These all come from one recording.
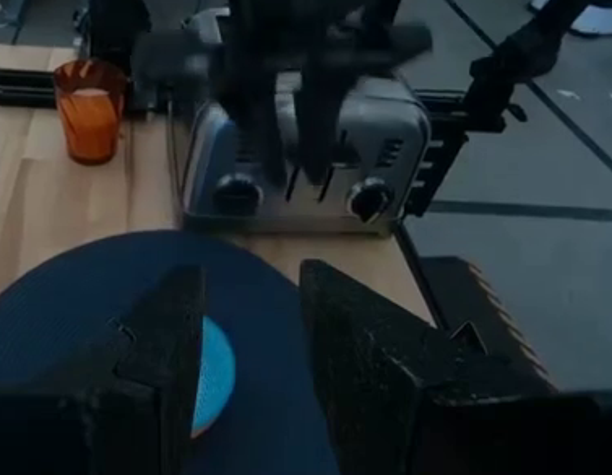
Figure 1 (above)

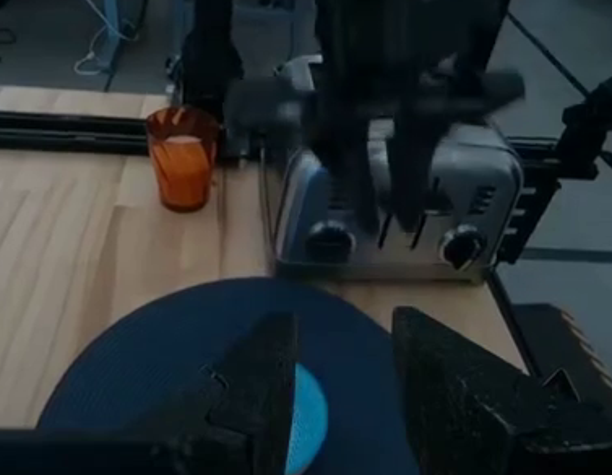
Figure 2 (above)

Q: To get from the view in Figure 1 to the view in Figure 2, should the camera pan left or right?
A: left
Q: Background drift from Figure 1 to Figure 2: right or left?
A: right
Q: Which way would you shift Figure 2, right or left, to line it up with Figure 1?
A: left
